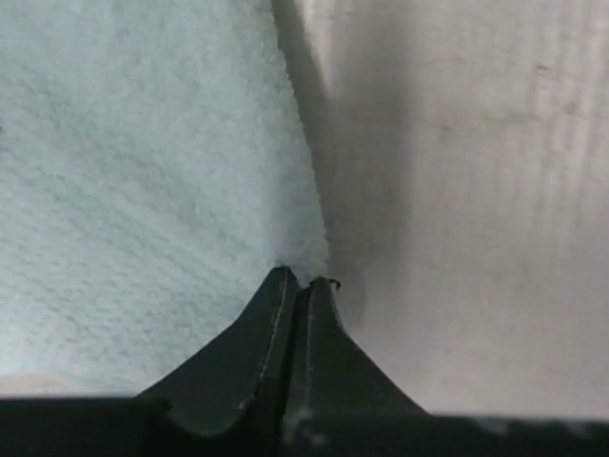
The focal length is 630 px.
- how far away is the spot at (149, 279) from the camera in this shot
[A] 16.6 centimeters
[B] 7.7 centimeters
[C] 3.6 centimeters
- [A]
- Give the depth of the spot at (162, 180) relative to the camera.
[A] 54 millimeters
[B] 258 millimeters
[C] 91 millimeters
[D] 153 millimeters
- [D]
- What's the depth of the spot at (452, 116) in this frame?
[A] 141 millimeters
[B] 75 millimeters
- [A]
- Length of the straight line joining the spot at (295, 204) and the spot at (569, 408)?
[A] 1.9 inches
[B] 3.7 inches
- [B]
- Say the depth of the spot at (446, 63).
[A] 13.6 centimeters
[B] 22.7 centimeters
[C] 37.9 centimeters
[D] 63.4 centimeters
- [A]
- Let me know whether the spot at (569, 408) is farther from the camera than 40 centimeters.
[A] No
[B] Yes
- [A]
